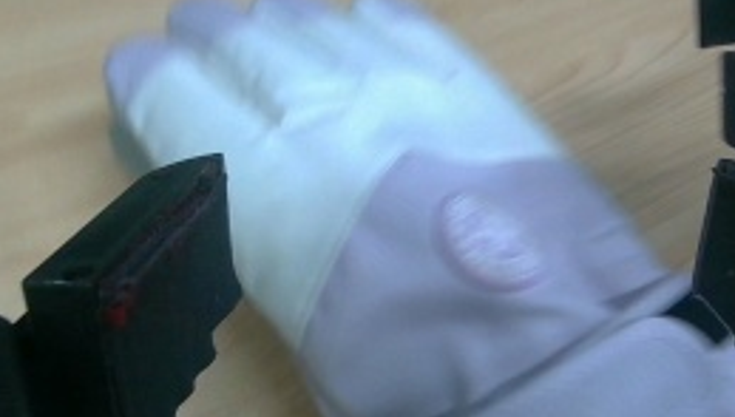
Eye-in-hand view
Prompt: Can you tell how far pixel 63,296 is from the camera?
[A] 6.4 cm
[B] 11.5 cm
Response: A

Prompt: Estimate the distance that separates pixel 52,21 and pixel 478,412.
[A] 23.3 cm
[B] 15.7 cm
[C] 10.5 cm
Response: A

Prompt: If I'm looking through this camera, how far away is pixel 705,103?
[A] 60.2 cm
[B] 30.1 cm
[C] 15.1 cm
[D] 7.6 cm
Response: B

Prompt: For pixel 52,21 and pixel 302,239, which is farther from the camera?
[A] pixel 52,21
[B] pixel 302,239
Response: A

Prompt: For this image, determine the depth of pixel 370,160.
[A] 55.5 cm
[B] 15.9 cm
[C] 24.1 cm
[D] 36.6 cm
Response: B

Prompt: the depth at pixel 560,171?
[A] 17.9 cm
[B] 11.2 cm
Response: A

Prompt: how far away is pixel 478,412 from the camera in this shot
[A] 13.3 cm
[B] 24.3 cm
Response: A

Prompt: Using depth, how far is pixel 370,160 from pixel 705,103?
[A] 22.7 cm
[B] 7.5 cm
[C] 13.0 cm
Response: A

